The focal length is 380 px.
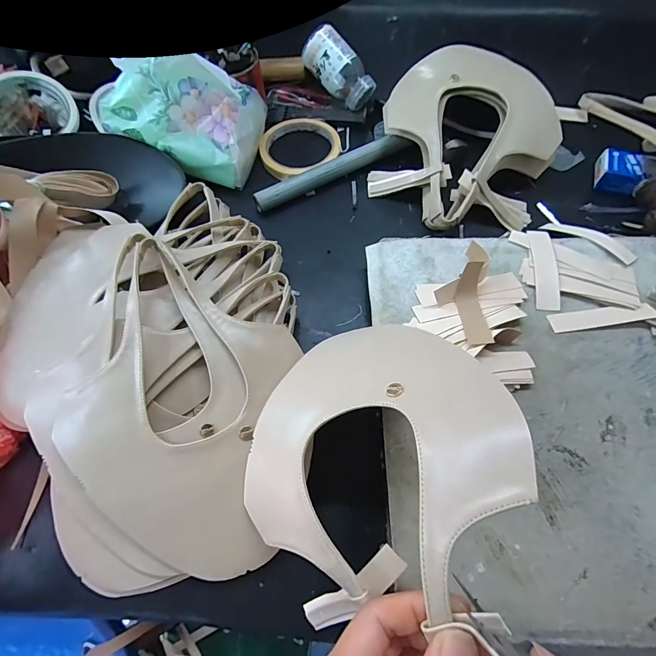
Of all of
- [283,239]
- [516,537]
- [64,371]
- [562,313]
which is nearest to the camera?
[516,537]

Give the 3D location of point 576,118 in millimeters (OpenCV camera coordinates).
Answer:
(301, -254, 464)

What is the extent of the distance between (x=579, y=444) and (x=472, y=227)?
0.224 metres

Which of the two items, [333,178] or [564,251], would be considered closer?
[564,251]

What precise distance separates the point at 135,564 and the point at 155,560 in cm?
1.4

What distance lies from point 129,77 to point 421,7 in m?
0.348

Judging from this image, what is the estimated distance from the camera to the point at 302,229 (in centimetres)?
40.4

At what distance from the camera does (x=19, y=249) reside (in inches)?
12.61

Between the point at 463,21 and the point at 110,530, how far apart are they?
0.621m

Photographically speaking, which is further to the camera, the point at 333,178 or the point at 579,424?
the point at 333,178

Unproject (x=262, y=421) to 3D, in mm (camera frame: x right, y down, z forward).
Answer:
(-46, 66, 270)

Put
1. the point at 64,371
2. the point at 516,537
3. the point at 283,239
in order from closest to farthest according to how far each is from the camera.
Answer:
the point at 516,537
the point at 64,371
the point at 283,239

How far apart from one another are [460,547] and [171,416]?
0.703ft

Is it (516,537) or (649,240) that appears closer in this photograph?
(516,537)

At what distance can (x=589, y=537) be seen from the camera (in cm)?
24.4

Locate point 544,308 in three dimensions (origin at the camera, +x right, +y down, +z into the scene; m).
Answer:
(0.181, -0.017, 0.319)

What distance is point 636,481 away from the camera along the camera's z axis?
259 millimetres

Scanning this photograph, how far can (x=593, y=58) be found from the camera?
1.510 feet

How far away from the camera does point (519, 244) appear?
0.349 metres

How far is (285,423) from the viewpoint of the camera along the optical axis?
0.846ft

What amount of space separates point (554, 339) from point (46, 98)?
601 millimetres

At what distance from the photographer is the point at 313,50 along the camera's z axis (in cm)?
44.1

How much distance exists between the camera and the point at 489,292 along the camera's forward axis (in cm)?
32.7
